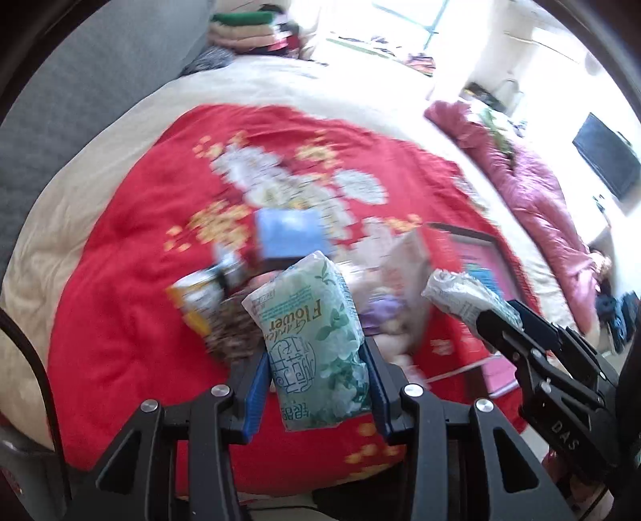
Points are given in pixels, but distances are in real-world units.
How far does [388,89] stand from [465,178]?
1.061 m

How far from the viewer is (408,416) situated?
2.66 inches

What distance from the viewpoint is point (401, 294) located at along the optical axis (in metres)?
0.293

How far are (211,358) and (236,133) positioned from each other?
461mm

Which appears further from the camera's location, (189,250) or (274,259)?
(189,250)

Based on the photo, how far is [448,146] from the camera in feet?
2.627

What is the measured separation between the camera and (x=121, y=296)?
0.713 feet

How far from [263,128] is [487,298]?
545 millimetres

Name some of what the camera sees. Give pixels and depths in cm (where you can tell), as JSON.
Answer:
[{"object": "maroon quilt", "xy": [533, 192]}, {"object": "yellow packet", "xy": [192, 301], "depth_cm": 21.7}, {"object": "green tissue pack", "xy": [316, 341], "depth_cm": 10.0}, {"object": "red blanket", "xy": [119, 301], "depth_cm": 21.4}]

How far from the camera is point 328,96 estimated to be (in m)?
0.754

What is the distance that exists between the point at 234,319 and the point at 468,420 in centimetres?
19.8

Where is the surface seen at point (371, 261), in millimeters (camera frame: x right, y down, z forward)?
(76, -27, 345)

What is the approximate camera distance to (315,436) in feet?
0.697

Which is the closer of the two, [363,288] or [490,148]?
[363,288]

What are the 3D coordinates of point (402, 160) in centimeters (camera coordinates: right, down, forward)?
(22.3, -31.6, 56.6)

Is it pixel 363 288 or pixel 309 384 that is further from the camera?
pixel 363 288

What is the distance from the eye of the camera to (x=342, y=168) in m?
0.470

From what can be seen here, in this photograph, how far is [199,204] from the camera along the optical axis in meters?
0.330
